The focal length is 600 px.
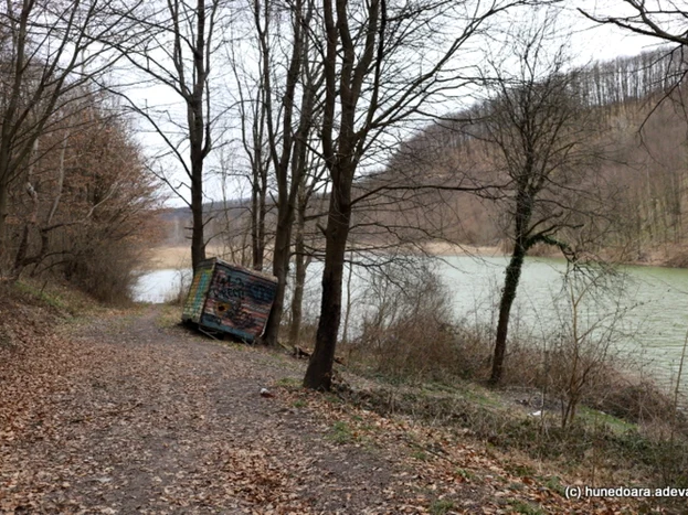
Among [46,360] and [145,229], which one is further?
[145,229]

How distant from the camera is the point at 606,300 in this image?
1893cm

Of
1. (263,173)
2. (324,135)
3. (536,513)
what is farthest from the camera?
(263,173)

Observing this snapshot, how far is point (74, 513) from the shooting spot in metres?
5.00

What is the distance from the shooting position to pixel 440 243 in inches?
552

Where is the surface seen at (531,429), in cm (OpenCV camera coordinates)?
(269, 247, 850)

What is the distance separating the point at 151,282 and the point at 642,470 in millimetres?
48498

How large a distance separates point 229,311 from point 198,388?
752 cm

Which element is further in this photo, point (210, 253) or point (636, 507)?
point (210, 253)

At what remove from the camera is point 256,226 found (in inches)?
804

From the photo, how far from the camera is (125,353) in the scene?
41.7ft

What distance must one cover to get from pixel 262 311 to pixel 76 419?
9.89m

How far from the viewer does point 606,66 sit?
438 inches

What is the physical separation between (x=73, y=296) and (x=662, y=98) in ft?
73.8

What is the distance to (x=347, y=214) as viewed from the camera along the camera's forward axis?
8.95 meters

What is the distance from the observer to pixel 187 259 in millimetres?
40413

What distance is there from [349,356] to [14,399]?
9900 mm

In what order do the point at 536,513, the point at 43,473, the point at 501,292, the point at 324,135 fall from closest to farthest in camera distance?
the point at 536,513
the point at 43,473
the point at 324,135
the point at 501,292

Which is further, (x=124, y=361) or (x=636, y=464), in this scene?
(x=124, y=361)

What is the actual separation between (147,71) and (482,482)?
12176 millimetres

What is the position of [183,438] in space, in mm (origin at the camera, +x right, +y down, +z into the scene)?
(-1881, 2130, 7069)

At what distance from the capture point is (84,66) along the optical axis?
41.6 feet

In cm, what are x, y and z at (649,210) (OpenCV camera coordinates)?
(916, -142, 1768)
